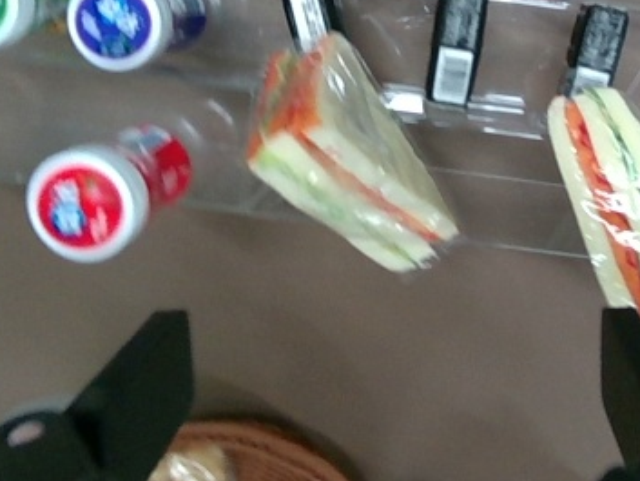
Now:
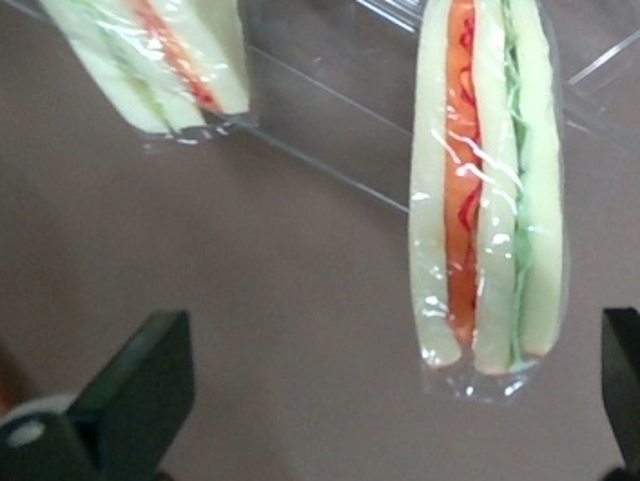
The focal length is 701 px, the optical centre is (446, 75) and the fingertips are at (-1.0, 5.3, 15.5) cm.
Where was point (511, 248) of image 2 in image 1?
out of view
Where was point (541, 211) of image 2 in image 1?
out of view
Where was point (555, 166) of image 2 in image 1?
out of view
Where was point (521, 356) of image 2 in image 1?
out of view
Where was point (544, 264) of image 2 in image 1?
out of view
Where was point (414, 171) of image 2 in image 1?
[586, 240]
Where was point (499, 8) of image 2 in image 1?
[598, 109]
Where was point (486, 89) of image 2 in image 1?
[613, 173]
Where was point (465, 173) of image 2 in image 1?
[622, 237]
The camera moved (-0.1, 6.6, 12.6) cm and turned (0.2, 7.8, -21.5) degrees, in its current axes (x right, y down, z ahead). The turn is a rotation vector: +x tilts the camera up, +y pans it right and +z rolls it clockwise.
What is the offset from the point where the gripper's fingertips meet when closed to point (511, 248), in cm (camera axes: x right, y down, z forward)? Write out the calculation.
Match in image 1: out of view, so can't triangulate
Depth by eye ≈ 22.2 cm
Right of the camera = (x - centre x) * depth / focal length = (511 - 446) * 22.2 / 701 = 2.1 cm
Down from the camera = (y - centre y) * depth / focal length = (248 - 75) * 22.2 / 701 = 5.5 cm
Offset = (right, down, depth) - fingertips = (2.1, 5.5, 22.2) - (-1.0, 5.3, 15.5) = (3.1, 0.2, 6.7) cm
Is that point where the fingertips would close? no
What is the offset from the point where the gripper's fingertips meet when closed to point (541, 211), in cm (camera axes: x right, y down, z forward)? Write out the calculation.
Match in image 1: out of view, so can't triangulate
Depth by eye ≈ 22.9 cm
Right of the camera = (x - centre x) * depth / focal length = (541 - 446) * 22.9 / 701 = 3.1 cm
Down from the camera = (y - centre y) * depth / focal length = (211 - 75) * 22.9 / 701 = 4.4 cm
Offset = (right, down, depth) - fingertips = (3.1, 4.4, 22.9) - (-1.0, 5.3, 15.5) = (4.1, -0.9, 7.4) cm
Is that point where the fingertips would close? no
